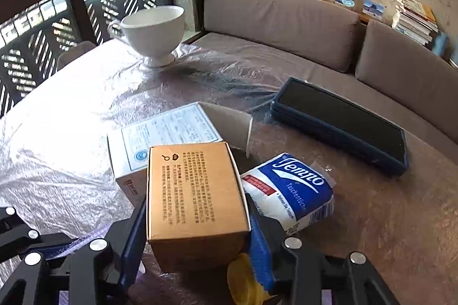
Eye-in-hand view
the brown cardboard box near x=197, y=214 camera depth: 9.6 cm.
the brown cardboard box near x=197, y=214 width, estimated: 4.4 cm.
